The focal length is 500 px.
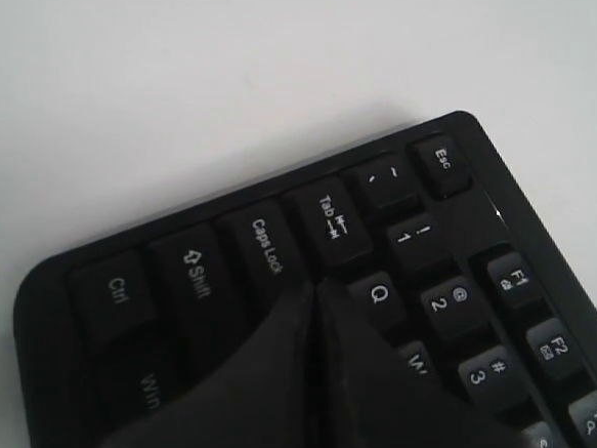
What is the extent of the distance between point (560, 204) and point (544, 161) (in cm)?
1.6

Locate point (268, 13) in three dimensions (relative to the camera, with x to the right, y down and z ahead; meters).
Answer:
(-0.011, -0.075, 0.179)

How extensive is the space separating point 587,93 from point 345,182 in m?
0.112

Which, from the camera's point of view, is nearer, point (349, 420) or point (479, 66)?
point (349, 420)

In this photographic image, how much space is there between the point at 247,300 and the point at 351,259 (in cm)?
2.9

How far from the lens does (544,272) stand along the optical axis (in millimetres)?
139

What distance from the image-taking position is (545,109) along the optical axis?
182mm

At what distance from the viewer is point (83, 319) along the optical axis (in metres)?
0.123

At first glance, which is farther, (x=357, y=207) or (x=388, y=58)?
(x=388, y=58)

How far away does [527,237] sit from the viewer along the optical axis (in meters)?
0.142

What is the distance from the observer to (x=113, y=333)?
121 mm

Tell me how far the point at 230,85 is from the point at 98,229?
0.062 metres

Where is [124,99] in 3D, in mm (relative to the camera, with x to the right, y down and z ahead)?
(-55, -39, 160)

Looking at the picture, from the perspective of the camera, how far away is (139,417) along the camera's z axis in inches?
4.56

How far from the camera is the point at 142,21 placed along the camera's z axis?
0.171 m

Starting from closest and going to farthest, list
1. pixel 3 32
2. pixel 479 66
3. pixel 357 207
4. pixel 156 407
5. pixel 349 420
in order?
pixel 349 420 < pixel 156 407 < pixel 357 207 < pixel 3 32 < pixel 479 66

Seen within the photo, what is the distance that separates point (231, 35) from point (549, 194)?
0.121 meters

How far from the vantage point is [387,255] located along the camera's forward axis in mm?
134

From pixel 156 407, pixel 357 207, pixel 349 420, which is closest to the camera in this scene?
pixel 349 420

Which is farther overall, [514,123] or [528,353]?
[514,123]

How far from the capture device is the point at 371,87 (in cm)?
17.5

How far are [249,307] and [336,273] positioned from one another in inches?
0.93

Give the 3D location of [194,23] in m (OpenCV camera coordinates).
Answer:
(-0.036, -0.069, 0.173)
